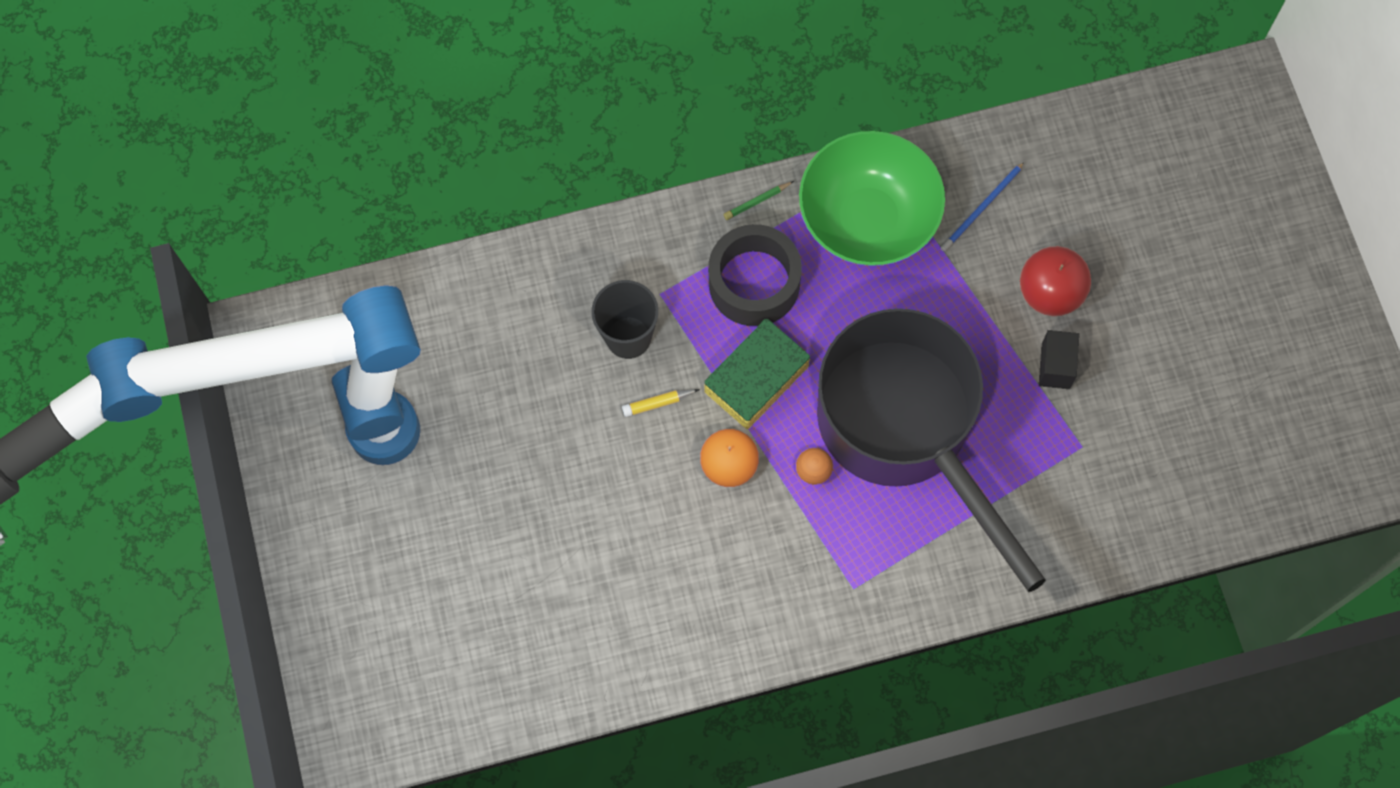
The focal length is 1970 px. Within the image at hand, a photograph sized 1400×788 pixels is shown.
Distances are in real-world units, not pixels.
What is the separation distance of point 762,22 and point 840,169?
115.9 centimetres

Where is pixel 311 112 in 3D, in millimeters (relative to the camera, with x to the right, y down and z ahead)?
(-642, -465, 3249)

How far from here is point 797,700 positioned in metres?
2.94

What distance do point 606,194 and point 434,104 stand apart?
0.33 metres

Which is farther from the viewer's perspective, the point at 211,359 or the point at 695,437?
the point at 695,437

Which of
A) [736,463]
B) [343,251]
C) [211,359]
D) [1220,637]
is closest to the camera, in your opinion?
[211,359]

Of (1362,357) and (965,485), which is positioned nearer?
(965,485)

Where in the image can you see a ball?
(814, 466)

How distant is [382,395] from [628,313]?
31.8cm

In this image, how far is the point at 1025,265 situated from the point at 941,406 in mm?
178

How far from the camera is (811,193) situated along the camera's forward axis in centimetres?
217.2

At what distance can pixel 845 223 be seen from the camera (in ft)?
7.18

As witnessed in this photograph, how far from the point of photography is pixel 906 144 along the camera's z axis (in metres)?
2.17

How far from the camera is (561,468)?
2110 millimetres

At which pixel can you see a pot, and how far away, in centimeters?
[909,412], 211.9 centimeters

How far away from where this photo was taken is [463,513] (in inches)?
82.53

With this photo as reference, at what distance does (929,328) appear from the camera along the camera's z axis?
208.2 centimetres

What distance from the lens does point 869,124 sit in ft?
10.59

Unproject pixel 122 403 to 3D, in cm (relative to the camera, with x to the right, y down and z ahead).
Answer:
(-56.0, 0.9, 190.8)
